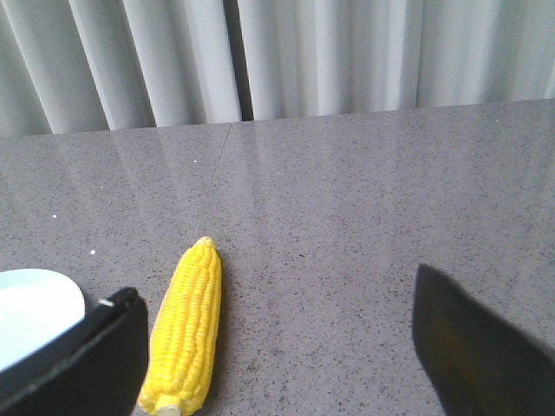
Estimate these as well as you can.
**Distance, pixel (37,131) to pixel (381,68)? Use cm. Tell me briefly.**
roughly 63.6 cm

**Distance, pixel (450,269) to pixel (541,108)? Use cm. Tell me briefly.**
roughly 42.7 cm

**Distance, pixel (429,263) to pixel (37,109)? Use cm. Tell me briefly.**
roughly 72.6 cm

**What's the range from the camera to pixel (37,131)? Use cm. Tell me briefly.**
The depth is 80.9 cm.

**How much distance separates the camera from pixel (450,269)? Use cm. Tell me briefly.**
40.3 cm or so.

**Guess how far pixel (381,68) is from the lens. Use cm. Tell me briefly.**
I'd estimate 70.6 cm.

**Pixel (541,108) or pixel (265,270): which one is nearer the camera? Tell me briefly.**
Pixel (265,270) sits closer.

**Say the depth of pixel (37,109). Use cm. Tell me briefly.**
Approximately 78.6 cm.

